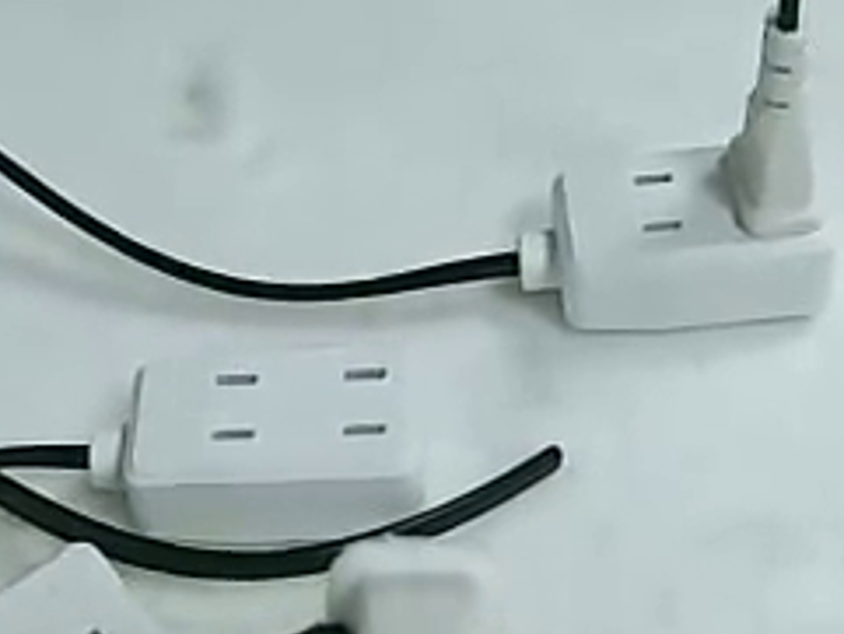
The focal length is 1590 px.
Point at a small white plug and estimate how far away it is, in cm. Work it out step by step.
Position in the image: (772, 155)
Opposite edges: (760, 65), (774, 236)
Size in the image = √((774 - 760)² + (236 - 65)²) = 172 px
Physical size ≈ 3.1 cm
Depth = focal length · physical size / size in the image = 1590 · 3.1 / 172 = 28.7 cm
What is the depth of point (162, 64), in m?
0.345
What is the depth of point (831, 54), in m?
0.335
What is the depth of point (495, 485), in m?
0.270
